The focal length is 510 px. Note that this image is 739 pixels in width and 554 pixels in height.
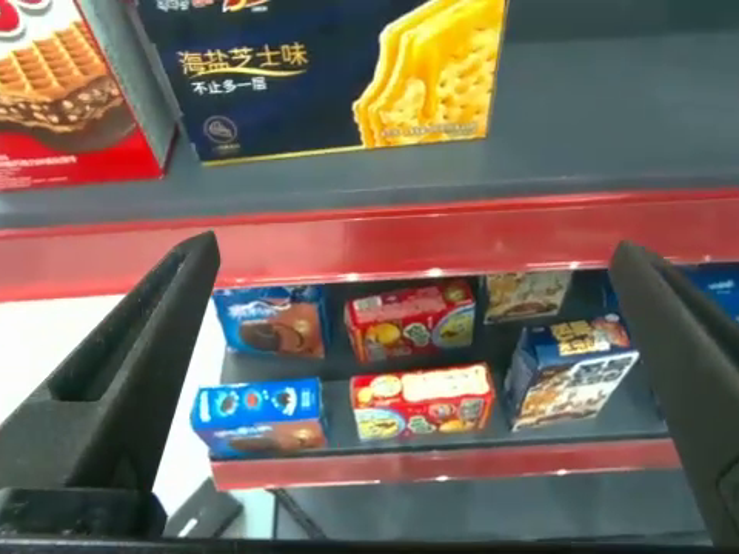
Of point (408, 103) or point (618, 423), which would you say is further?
point (618, 423)

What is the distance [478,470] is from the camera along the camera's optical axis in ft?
1.967

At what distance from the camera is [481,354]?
0.611 metres

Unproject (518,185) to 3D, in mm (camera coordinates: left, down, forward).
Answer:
(-74, -45, 252)

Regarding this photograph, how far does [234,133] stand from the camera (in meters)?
0.254

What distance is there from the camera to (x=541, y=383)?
50.6 centimetres

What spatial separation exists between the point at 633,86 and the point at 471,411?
0.368m

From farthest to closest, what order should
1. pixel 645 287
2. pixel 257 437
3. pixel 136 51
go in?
pixel 257 437, pixel 136 51, pixel 645 287

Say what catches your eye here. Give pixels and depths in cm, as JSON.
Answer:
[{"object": "red wafer box", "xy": [28, 100], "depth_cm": 22.6}, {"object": "dark blue cracker box", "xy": [328, 77], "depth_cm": 23.5}]

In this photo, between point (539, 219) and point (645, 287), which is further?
point (539, 219)

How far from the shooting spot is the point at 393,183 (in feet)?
0.830

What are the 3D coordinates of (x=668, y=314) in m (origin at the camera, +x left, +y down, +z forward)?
(-0.058, 0.007, 0.098)

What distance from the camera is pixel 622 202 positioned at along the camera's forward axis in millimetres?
254

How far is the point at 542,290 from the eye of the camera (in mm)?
604

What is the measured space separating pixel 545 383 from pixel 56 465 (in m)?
0.497

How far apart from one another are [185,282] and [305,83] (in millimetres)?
160

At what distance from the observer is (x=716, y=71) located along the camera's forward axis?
1.033 ft

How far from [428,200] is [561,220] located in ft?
0.222
